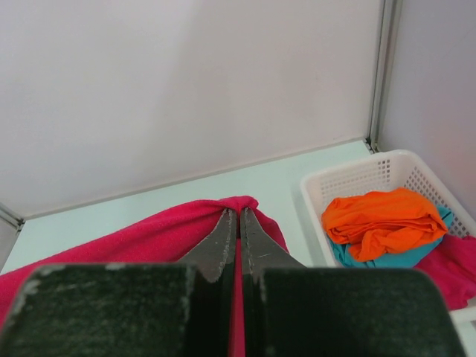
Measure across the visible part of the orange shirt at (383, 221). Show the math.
Physical size ~ 19.1 cm
Opposite edges: (328, 234), (436, 209)
Size in pixels = sqrt((436 - 328)**2 + (234 - 209)**2) = 111 px
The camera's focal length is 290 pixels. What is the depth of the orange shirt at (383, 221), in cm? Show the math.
Distance = focal length * physical size / size in pixels = 290 * 19.1 / 111 = 49.9 cm
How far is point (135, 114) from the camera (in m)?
0.733
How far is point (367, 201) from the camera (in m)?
0.600
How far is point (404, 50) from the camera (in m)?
0.607
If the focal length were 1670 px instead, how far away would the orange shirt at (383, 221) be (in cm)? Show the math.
Distance = focal length * physical size / size in pixels = 1670 * 19.1 / 111 = 287.4 cm
